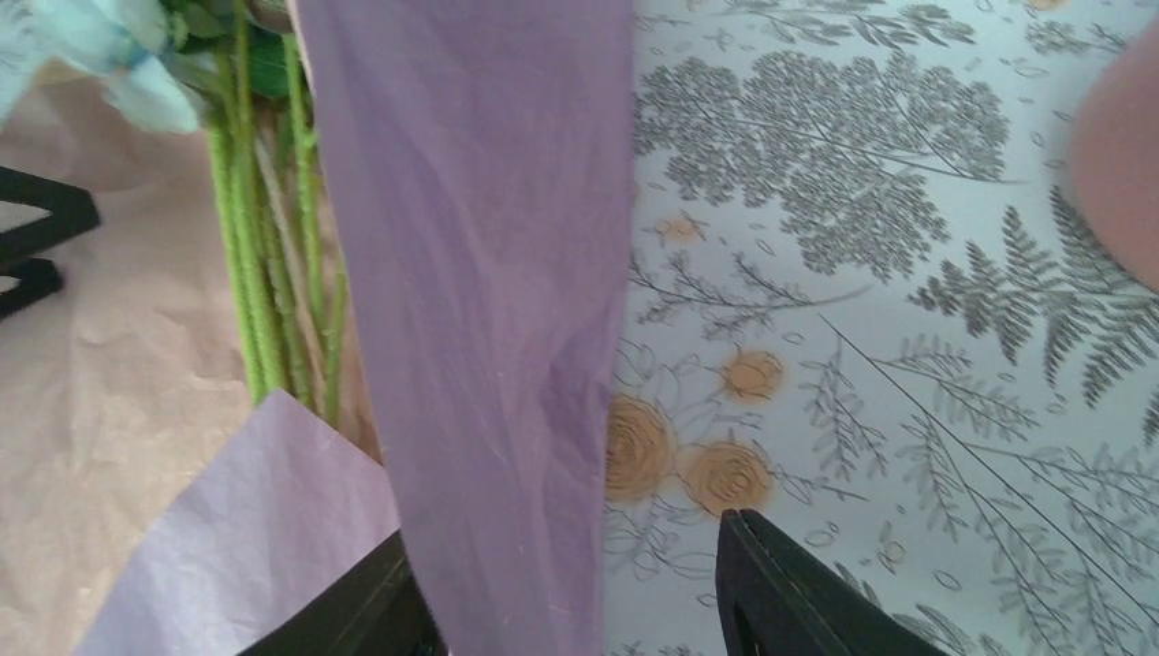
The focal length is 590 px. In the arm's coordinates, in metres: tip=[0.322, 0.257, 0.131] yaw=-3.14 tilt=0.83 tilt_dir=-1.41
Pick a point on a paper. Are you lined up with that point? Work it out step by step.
Paper: pixel (887, 368)
Where the gripper would land if lowered vertically: (655, 553)
Offset right in the image ≈ 0.085 m
Offset up in the image ≈ 0.062 m
Image right, in the arm's axes = (cos(yaw), sin(yaw)) = (cos(-3.14), sin(-3.14)) = (-1.000, -0.002)
Image up, in the arm's axes = (-sin(yaw), cos(yaw)) = (0.002, -1.000)
Move = offset right × image right + offset up × image up = 0.085 × (-1.000, -0.002) + 0.062 × (0.002, -1.000) = (-0.085, -0.062) m
New position = tip + move = (0.322, 0.257) + (-0.085, -0.062) = (0.237, 0.195) m
Distance to move = √((-0.085)² + (-0.062)²) = 0.105 m
Lined up (within 0.02 m)? 0.105 ≥ 0.02, so no
